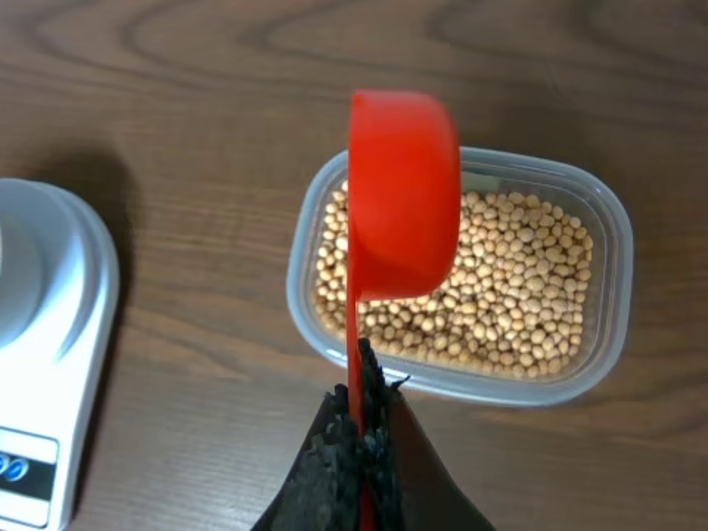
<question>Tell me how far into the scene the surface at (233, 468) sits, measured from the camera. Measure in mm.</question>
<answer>296</answer>
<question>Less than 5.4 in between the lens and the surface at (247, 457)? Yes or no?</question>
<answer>no</answer>
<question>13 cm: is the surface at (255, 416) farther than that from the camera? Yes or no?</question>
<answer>yes</answer>
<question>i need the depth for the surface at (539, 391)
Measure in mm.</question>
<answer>215</answer>
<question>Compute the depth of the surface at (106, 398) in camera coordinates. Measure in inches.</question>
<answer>12.5</answer>
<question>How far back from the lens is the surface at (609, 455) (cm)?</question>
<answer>26.9</answer>
